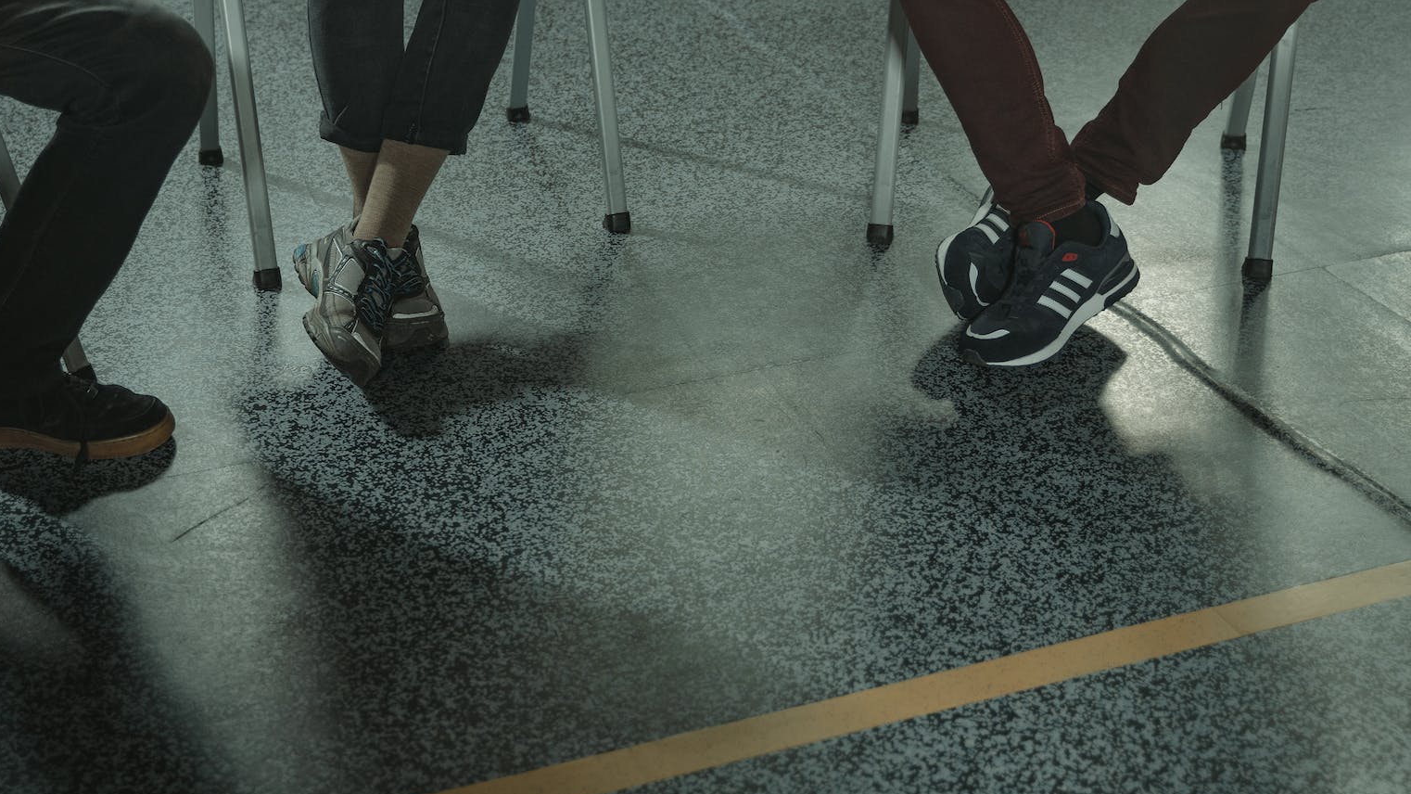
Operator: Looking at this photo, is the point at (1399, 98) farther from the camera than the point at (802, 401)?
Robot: Yep.
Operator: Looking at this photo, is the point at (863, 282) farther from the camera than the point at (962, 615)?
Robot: Yep.
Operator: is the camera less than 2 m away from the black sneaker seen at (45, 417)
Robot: Nope.
